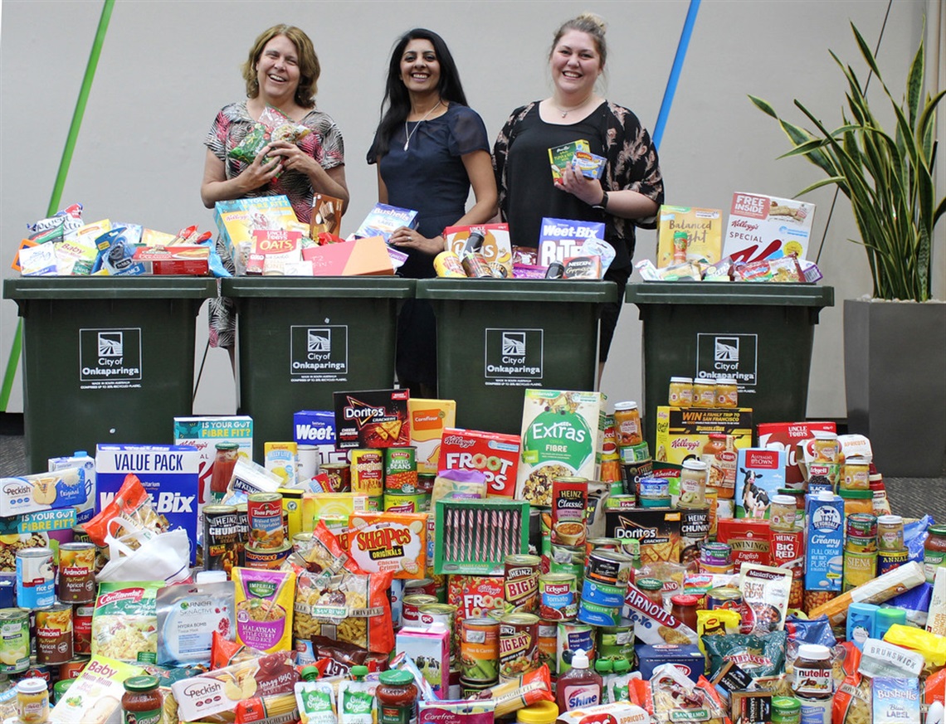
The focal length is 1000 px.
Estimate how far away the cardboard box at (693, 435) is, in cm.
305.5
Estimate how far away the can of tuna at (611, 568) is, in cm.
225.2
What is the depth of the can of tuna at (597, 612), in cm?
222.7
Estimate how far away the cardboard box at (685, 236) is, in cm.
334.0
